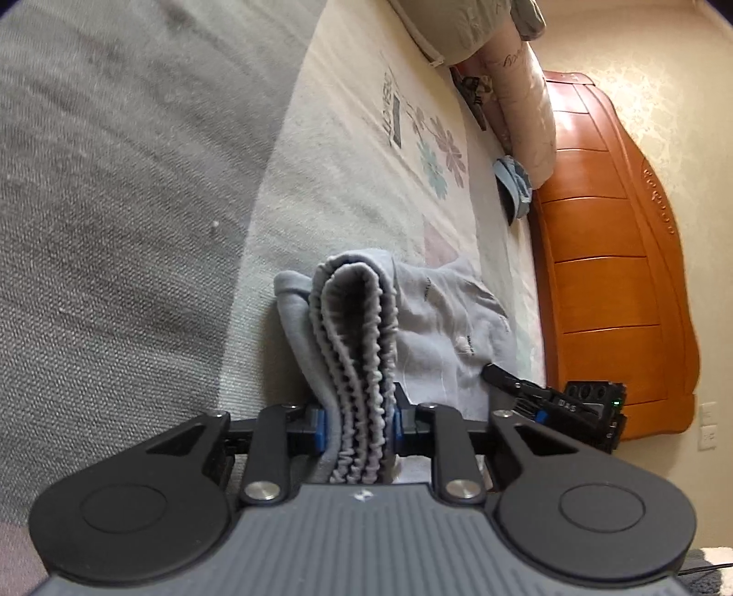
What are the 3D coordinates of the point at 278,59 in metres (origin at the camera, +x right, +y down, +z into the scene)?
(-0.048, -0.143, 0.152)

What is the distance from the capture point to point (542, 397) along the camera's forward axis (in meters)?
0.34

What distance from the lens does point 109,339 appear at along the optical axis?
0.08 metres

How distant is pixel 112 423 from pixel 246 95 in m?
0.15

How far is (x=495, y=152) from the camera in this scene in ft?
2.57

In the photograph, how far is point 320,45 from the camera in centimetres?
18.9

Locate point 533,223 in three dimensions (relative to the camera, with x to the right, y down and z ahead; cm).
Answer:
(63.7, -32.7, 113.9)

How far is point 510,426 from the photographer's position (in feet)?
0.29

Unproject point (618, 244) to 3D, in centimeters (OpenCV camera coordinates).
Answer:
(93.4, -24.0, 97.7)

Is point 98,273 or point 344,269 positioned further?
point 344,269

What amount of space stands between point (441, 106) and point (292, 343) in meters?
0.47

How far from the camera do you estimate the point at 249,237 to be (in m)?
0.13

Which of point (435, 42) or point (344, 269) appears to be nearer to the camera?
point (344, 269)

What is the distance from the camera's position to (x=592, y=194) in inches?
41.76

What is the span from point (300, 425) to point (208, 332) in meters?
0.05

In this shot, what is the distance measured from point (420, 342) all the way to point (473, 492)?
152mm

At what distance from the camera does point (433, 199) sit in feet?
1.08

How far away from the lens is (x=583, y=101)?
3.882 feet

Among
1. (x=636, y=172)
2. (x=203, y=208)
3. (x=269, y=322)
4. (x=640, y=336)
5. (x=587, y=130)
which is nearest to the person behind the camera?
(x=203, y=208)

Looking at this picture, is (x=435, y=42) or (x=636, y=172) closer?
(x=435, y=42)

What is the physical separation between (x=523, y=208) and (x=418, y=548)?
90.2 centimetres

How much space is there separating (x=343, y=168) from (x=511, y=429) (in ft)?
0.56

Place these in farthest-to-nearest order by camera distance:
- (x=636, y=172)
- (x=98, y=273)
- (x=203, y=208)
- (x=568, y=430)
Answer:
(x=636, y=172)
(x=568, y=430)
(x=203, y=208)
(x=98, y=273)
